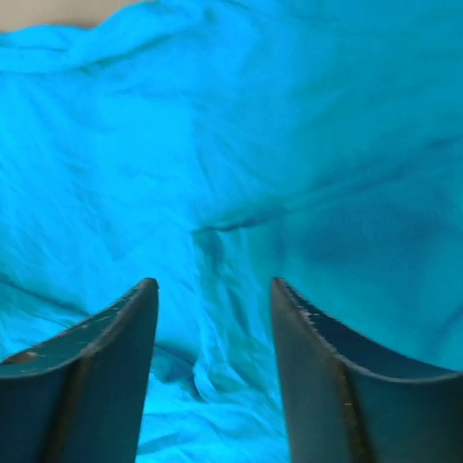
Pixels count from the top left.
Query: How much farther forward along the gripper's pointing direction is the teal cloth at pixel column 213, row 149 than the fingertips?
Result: Approx. 0.061 m.
